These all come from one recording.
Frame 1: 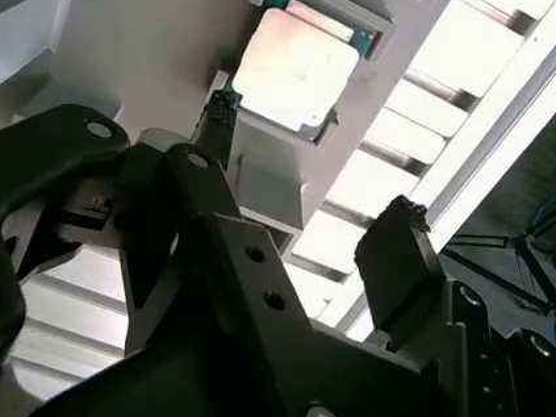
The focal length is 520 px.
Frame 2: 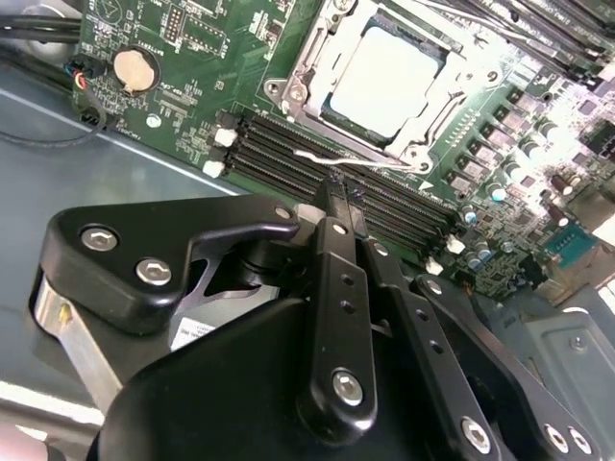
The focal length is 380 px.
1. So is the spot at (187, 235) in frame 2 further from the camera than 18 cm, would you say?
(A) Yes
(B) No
(B)
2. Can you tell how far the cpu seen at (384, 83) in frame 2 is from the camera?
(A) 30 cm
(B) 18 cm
(B)
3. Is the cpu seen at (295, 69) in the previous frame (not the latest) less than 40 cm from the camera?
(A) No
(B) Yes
(B)
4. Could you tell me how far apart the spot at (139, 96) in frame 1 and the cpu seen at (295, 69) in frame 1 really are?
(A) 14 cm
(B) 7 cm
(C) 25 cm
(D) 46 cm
(B)
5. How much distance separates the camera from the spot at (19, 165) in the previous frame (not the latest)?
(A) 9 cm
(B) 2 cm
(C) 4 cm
(A)
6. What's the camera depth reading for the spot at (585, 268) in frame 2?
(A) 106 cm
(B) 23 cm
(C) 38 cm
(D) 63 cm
(B)
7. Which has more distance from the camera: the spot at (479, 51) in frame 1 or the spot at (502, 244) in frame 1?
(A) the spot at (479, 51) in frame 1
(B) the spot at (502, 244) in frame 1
(B)
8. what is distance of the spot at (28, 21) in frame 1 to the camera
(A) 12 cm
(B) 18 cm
(B)
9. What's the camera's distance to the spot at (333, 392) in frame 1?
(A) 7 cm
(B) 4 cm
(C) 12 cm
(A)
